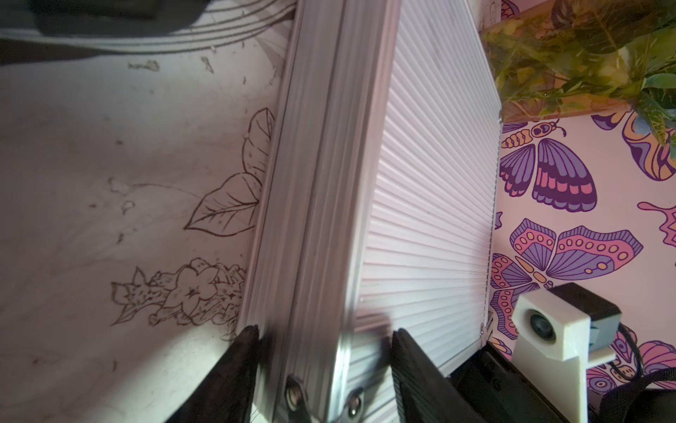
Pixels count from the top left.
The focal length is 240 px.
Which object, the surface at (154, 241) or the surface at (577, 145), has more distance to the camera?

the surface at (577, 145)

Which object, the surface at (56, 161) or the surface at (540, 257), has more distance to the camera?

the surface at (540, 257)

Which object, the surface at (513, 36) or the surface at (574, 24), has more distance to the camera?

the surface at (513, 36)

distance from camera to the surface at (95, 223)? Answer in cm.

approx. 7.7 cm

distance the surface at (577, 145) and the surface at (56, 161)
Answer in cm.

approx. 67.5 cm

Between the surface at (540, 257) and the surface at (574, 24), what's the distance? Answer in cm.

approx. 39.5 cm

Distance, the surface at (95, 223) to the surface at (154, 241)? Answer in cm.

approx. 1.7 cm

